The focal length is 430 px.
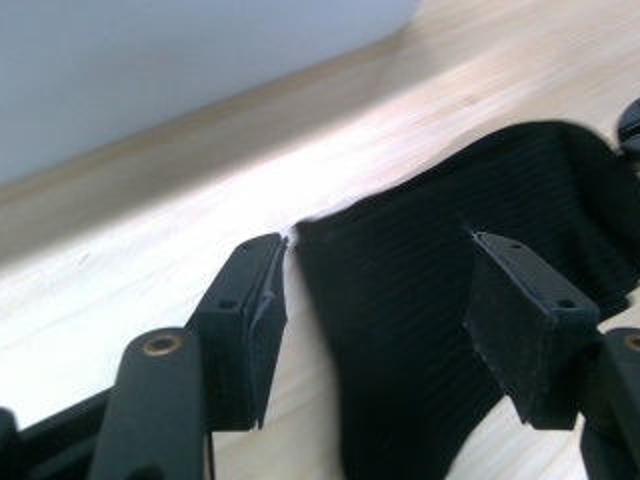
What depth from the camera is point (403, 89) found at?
0.635ft

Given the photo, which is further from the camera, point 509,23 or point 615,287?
point 509,23

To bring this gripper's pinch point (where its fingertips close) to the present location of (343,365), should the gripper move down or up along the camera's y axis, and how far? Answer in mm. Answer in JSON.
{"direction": "down", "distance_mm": 36}

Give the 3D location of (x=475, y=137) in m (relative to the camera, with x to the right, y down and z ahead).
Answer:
(0.070, -0.046, 0.193)

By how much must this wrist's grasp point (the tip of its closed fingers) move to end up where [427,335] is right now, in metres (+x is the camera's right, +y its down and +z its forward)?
(0.020, 0.024, 0.027)

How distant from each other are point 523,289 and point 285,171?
0.114 metres

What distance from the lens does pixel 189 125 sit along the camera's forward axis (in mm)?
169

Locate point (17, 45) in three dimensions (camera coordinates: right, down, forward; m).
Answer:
(-0.069, -0.044, 0.100)

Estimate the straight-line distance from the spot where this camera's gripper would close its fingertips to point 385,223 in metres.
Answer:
0.048

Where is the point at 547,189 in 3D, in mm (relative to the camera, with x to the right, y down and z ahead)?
(94, -21, 175)

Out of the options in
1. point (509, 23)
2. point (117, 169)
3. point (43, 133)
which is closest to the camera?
point (43, 133)

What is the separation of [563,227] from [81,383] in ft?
0.605

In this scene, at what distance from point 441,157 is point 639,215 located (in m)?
0.087

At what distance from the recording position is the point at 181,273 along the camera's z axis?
15.2cm

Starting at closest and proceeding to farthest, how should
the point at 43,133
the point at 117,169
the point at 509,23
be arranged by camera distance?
the point at 43,133 < the point at 117,169 < the point at 509,23

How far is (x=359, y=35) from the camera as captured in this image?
0.589 ft

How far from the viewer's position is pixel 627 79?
8.76 inches

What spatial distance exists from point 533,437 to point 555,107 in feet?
0.498

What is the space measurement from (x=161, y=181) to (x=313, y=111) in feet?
0.221

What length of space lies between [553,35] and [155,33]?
0.205 meters

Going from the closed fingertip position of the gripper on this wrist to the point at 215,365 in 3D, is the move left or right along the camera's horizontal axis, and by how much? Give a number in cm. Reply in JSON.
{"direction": "left", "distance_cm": 3.1}

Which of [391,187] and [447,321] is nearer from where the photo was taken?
[447,321]

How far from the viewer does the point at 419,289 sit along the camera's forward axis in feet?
0.483

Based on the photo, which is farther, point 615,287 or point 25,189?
point 615,287

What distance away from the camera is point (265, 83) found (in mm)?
175

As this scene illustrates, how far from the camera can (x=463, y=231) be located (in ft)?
0.538

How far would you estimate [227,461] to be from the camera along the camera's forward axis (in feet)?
0.445
